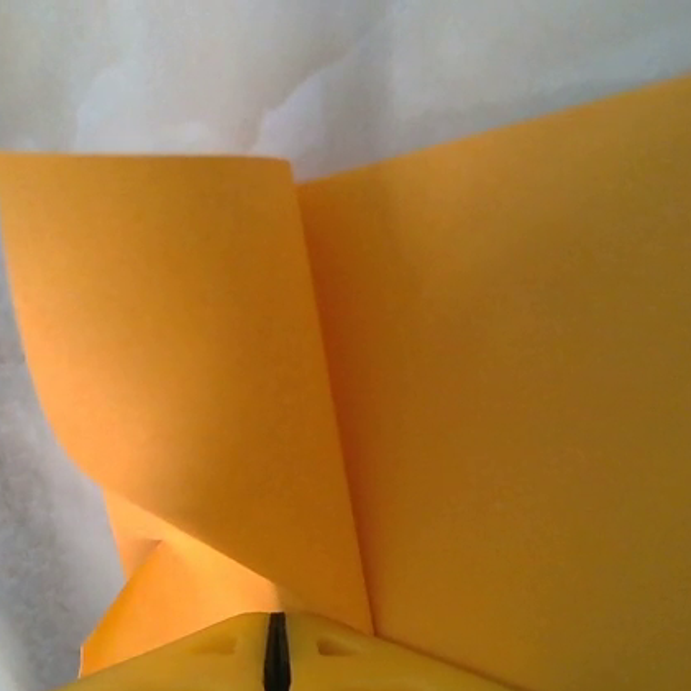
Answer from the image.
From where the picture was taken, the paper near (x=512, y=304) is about 57 millimeters away.
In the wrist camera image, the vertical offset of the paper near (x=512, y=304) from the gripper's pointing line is 55 millimeters up.
